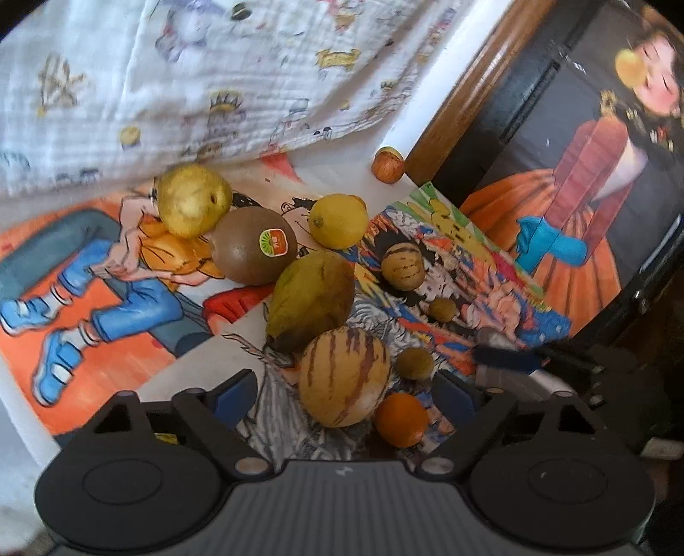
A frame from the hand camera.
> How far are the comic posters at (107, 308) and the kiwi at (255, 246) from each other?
9.5 centimeters
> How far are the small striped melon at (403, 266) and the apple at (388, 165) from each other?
34.0 centimeters
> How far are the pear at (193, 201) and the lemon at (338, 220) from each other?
13.2 centimeters
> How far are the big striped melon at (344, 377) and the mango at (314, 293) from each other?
5.3 centimeters
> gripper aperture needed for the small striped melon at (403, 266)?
4.1 centimeters
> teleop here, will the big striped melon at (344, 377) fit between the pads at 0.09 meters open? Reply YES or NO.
YES
